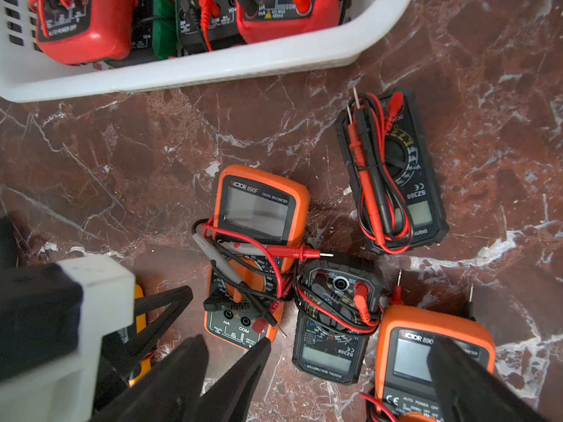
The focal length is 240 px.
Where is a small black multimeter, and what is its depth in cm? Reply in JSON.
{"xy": [329, 352], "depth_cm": 21.7}
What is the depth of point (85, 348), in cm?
10.4
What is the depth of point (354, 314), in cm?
20.0
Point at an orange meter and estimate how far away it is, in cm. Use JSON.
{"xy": [411, 327], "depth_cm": 18.4}
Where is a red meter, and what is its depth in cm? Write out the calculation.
Location: (273, 19)
Edges: (237, 21), (339, 21)
Size in the image = 339 - 237 = 102 px
Actual size: about 7.4 cm
Depth = focal length * actual size / size in the image = 240 * 7.4 / 102 = 17.4 cm
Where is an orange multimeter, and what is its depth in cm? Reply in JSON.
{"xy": [261, 201], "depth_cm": 20.2}
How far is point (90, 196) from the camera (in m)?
0.336
